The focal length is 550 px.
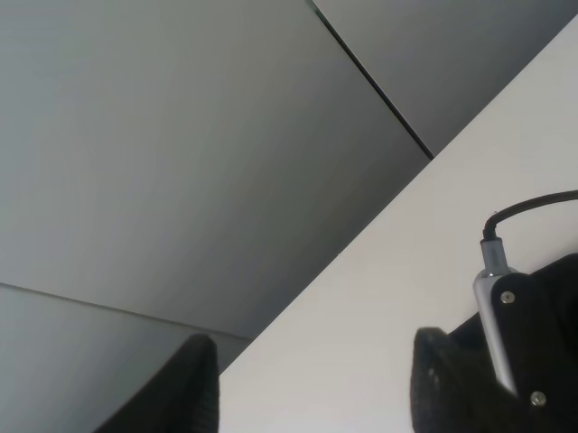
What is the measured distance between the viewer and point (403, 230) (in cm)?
56.3

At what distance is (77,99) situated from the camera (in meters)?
0.460

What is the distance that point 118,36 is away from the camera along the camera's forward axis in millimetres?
449

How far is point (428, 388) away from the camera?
101mm

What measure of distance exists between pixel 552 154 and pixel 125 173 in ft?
1.310

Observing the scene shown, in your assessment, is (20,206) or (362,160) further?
(362,160)

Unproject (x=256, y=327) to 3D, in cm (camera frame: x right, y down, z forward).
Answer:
(-4.7, 16.8, 81.0)

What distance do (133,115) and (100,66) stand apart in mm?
56

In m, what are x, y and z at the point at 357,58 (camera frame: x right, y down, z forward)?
(0.075, -0.168, 0.595)

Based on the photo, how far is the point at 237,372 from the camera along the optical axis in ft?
2.008

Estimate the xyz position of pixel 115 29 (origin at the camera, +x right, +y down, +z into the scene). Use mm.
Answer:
(-138, -148, 444)

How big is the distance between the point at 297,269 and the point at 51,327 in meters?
0.329

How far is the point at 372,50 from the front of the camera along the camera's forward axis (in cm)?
60.1

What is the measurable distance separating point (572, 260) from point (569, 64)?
20.4 cm

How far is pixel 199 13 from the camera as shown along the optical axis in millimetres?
474

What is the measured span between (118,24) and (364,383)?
38.7cm

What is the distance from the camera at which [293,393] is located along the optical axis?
0.565m

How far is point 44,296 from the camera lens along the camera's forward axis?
1.852 feet

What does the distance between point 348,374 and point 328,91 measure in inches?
11.92

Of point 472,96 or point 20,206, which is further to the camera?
point 472,96
